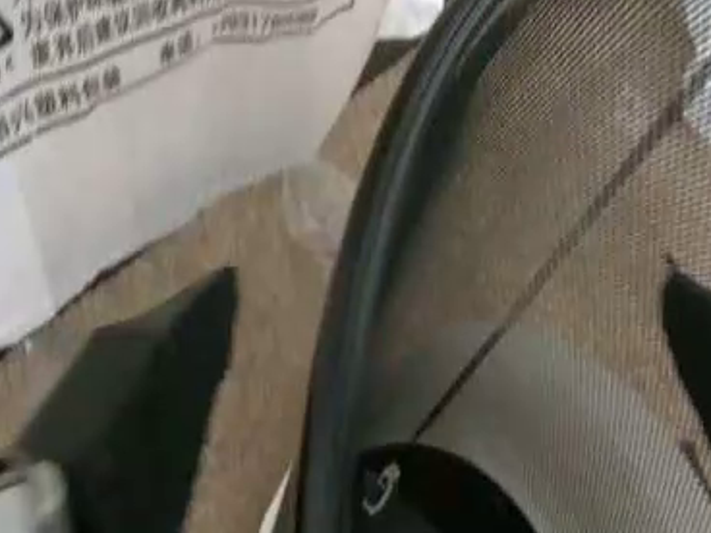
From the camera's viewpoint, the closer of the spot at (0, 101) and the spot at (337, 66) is the spot at (0, 101).
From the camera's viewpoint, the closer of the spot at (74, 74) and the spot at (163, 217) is the spot at (74, 74).
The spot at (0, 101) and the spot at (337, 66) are 6.5 inches apart.
